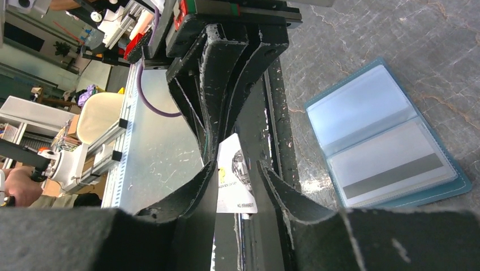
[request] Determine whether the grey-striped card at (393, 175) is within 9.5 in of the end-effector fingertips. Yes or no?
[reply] yes
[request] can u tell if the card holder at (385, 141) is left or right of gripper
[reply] right
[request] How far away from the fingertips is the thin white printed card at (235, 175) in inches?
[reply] approximately 1 in
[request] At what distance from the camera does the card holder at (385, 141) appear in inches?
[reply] approximately 9 in
